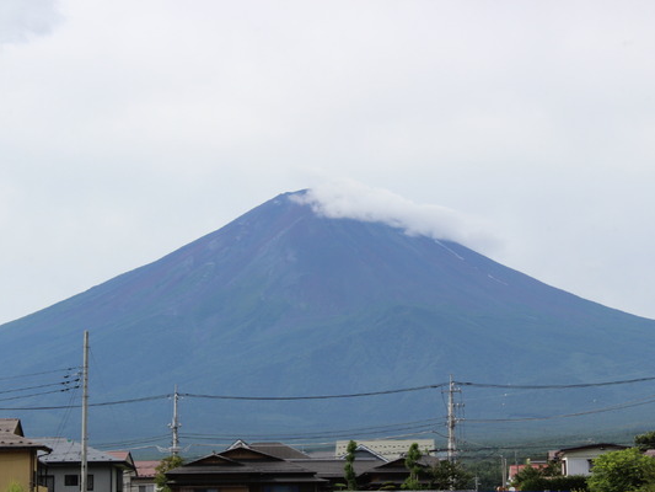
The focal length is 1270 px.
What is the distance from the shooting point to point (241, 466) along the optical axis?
220 feet

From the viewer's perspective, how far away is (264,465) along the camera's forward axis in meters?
69.9

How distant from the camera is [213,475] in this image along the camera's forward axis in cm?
6611

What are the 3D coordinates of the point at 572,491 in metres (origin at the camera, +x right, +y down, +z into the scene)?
(11.84, 11.87, 61.28)

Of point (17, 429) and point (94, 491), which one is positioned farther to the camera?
point (94, 491)

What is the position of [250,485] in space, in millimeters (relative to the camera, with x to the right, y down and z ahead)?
(-4092, 12632, 66865)

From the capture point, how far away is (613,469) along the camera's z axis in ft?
178

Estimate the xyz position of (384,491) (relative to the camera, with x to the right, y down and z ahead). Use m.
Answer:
(3.28, 14.22, 73.38)

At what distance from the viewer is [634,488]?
168 ft

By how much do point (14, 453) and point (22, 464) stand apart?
638mm

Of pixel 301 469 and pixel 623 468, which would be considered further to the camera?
pixel 301 469

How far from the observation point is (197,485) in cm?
6598

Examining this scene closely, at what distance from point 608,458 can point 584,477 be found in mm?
20307

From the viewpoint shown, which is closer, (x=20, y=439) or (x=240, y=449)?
(x=20, y=439)

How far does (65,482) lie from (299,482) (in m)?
15.0

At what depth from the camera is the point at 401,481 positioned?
256 ft

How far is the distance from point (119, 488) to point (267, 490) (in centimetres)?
1430

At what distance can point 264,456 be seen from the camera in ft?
235

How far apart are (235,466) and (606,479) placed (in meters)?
20.8

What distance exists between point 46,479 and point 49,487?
200 centimetres

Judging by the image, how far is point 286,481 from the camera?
67682mm
